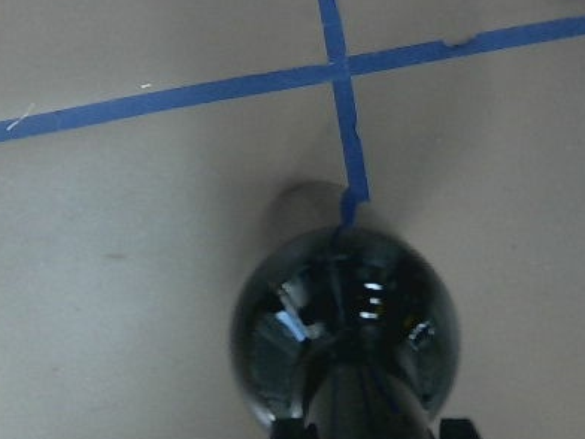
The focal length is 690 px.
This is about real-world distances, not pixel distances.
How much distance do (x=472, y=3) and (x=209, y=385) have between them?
9.58 inches

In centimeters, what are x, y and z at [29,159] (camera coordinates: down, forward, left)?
(-3.1, 35.4, 13.3)

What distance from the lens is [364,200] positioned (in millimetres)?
361

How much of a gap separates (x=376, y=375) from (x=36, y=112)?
0.254m

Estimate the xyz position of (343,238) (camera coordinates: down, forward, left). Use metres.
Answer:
(0.006, 0.217, -0.016)

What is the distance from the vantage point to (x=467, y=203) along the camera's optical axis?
0.362 metres

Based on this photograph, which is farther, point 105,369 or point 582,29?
point 105,369

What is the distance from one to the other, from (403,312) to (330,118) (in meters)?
0.171

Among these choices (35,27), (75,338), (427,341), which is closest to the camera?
(427,341)

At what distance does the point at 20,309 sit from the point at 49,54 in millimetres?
133

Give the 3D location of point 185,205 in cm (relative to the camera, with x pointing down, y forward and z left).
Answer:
(-0.7, 36.0, 5.5)

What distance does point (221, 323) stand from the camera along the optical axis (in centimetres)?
37.2

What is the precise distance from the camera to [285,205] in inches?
14.19

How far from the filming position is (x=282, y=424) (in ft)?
0.509

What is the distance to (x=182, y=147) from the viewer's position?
354mm

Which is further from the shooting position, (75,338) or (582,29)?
(75,338)

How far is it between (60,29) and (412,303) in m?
0.236

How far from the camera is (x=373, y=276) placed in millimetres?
204

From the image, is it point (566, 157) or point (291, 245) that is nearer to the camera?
point (291, 245)

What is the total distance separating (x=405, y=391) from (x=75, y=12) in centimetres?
26.5

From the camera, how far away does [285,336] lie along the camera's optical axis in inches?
7.78

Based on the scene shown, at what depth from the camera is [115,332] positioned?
0.372 m

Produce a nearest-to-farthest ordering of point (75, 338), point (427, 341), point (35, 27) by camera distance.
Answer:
1. point (427, 341)
2. point (35, 27)
3. point (75, 338)
